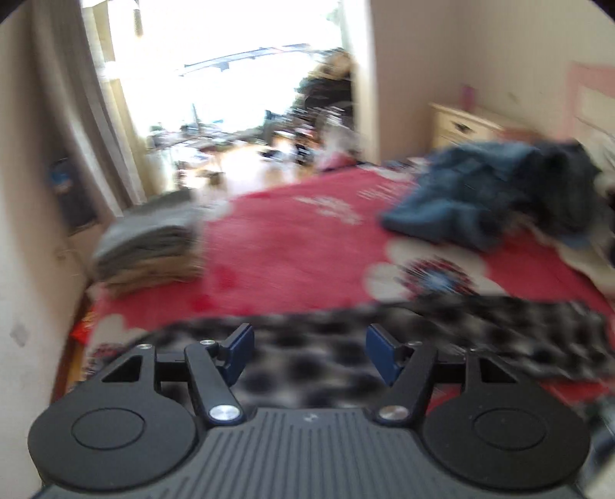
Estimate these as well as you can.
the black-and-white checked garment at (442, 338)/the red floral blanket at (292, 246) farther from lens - the red floral blanket
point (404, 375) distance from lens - 77 millimetres
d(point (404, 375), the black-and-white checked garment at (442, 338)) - 318 millimetres
